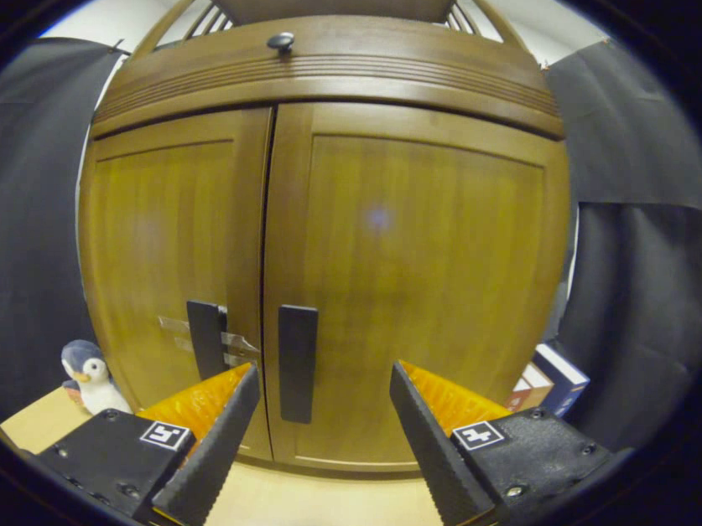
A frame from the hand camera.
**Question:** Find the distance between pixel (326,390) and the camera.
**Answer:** 24.6 cm

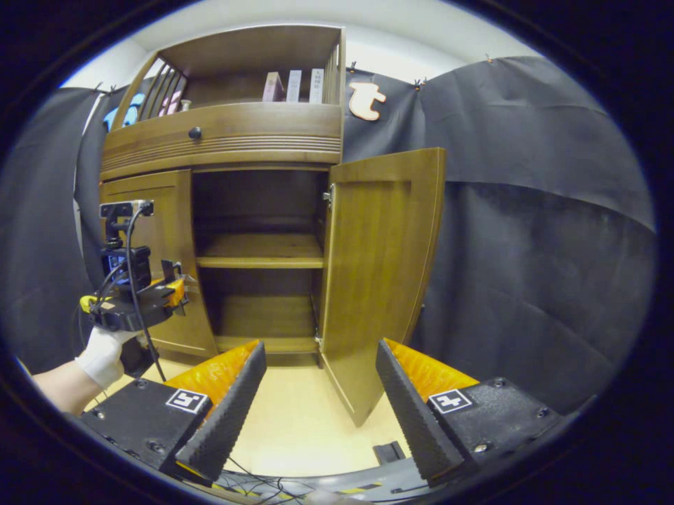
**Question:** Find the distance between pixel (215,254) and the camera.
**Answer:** 47.9 cm

